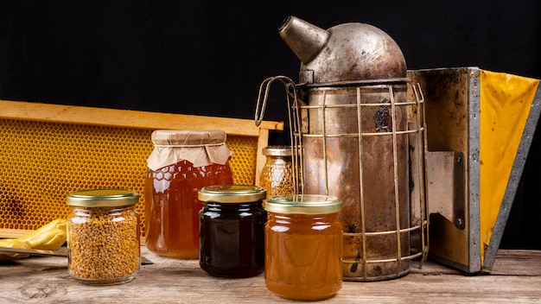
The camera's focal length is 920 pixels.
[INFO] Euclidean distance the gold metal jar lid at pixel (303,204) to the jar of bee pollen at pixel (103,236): 18.5 cm
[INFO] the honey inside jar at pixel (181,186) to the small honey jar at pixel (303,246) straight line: 19.1 cm
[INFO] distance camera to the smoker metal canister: 84.4 cm
